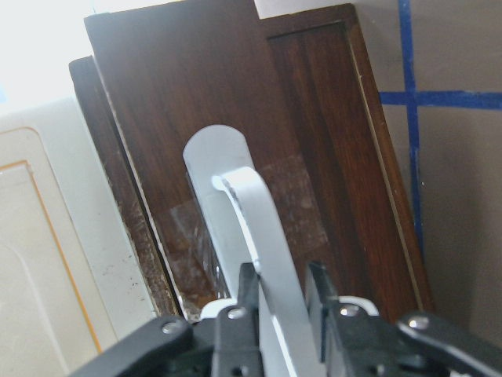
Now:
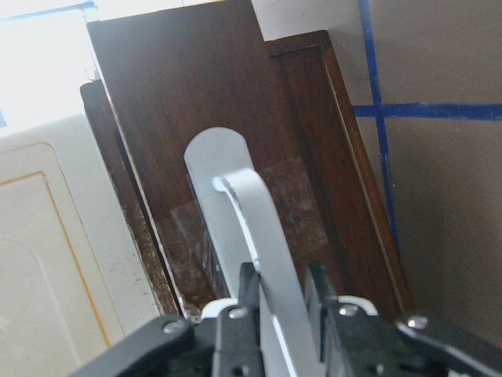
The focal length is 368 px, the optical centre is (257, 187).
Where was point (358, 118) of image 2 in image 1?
[385, 106]
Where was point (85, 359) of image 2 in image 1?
[76, 371]
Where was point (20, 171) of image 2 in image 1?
out of view
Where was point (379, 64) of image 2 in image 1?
[415, 44]
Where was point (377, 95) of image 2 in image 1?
[411, 80]
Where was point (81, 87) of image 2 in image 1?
[70, 64]
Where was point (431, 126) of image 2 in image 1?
[476, 118]
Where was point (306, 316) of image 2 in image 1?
moved
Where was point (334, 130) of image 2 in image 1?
[357, 119]
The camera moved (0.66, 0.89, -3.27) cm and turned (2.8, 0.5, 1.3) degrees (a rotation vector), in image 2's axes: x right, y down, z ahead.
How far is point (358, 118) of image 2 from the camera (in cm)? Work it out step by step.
Same point in image 1: (385, 106)
Lens distortion: small
Corrected for the turn = (385, 106) rotated by (-2.8, -0.5, -1.3) degrees = (379, 122)
Parallax in x = 379 - 358 = 21 px
Pixels from centre = 379 - 257 = 122 px
Depth = (focal length · move right - pixels from centre · move ahead) / parallax = (368 · 0.66 - 122 · (-3.27)) / 21 = (242.88 - (-398.94)) / 21 = 641.82 / 21 = 30.6 cm
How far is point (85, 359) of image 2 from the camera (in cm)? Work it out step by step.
Same point in image 1: (76, 371)
Lens distortion: small
Corrected for the turn = (76, 371) rotated by (-2.8, -0.5, -1.3) degrees = (72, 399)
Parallax in y = 399 - 359 = 40 px
Pixels from centre = 399 - 187 = 212 px
Depth = (focal length · move down - pixels from centre · move ahead) / parallax = (368 · 0.89 - 212 · (-3.27)) / 40 = (327.52 - (-693.24)) / 40 = 1020.76 / 40 = 25.5 cm
